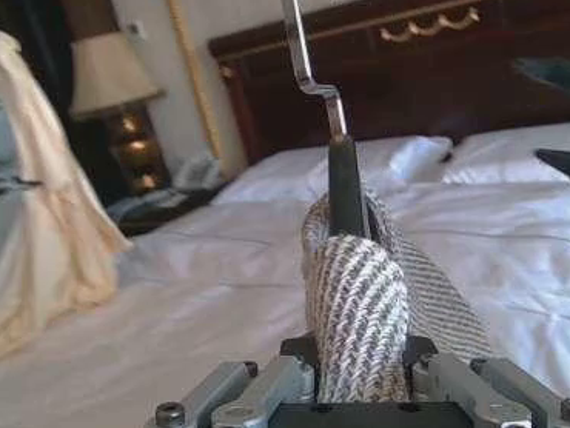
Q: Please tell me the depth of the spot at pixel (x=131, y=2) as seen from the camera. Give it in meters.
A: 2.851 m
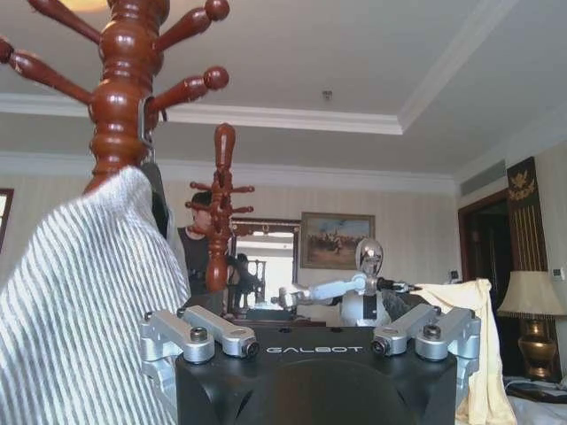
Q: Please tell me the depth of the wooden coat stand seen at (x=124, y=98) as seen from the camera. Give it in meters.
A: 0.449 m
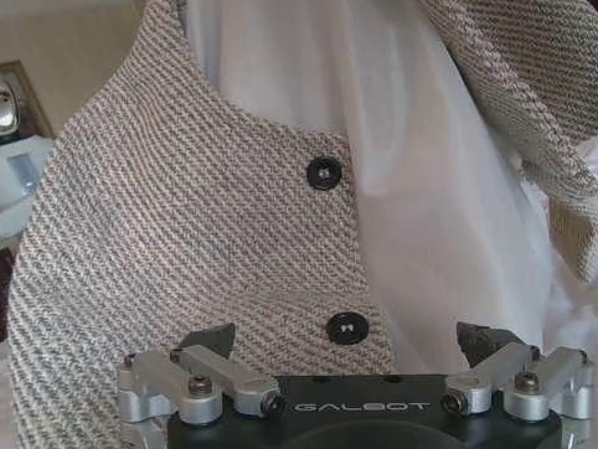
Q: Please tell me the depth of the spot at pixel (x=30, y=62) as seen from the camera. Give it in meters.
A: 3.390 m
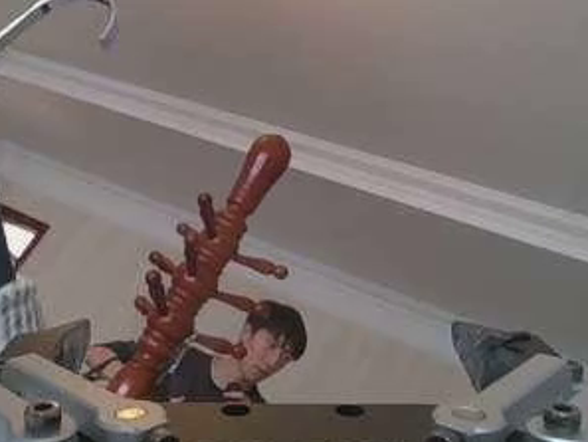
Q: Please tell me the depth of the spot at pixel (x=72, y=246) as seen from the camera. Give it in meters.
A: 4.730 m
